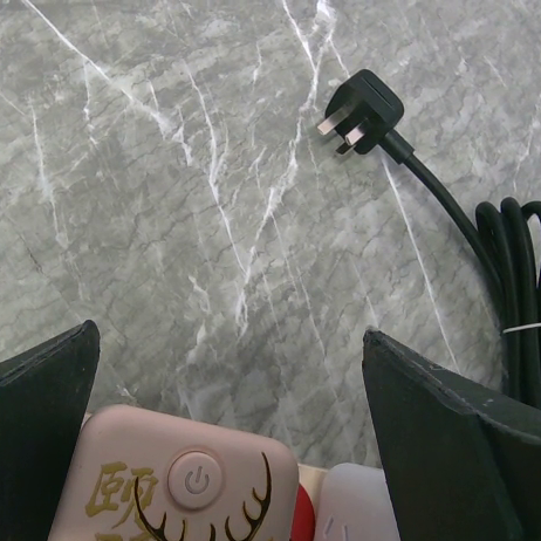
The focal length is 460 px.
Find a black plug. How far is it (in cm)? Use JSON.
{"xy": [364, 110], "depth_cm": 23.7}
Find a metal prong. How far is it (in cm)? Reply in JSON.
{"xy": [336, 117], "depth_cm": 24.8}
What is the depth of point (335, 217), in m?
0.249
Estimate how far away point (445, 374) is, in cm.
10.5
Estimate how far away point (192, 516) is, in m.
0.100
